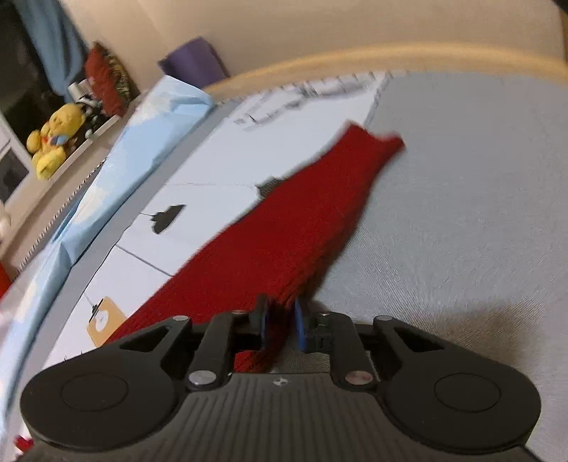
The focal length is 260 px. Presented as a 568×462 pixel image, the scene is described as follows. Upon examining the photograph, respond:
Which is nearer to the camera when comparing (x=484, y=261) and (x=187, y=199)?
(x=484, y=261)

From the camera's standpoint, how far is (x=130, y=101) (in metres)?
0.963

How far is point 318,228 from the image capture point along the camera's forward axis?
20.2 cm

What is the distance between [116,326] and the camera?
0.250 metres

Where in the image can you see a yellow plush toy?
(53, 139)

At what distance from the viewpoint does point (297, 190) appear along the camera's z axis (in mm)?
249

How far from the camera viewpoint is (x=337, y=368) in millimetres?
61

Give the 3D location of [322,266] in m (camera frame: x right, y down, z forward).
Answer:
(0.030, 0.020, 0.192)

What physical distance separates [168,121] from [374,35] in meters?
0.645

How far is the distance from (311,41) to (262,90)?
40.0 cm

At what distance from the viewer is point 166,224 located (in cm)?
33.6

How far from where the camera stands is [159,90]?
58.1cm

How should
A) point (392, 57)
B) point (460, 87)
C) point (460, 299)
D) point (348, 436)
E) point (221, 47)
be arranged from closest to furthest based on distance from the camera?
point (348, 436) → point (460, 299) → point (460, 87) → point (392, 57) → point (221, 47)

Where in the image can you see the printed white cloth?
(199, 227)

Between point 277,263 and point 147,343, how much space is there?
0.116 meters

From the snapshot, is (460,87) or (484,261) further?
(460,87)

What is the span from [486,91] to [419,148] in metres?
0.197

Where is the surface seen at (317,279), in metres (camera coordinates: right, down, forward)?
(0.026, 0.029, 0.186)

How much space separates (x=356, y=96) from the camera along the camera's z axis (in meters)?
0.359
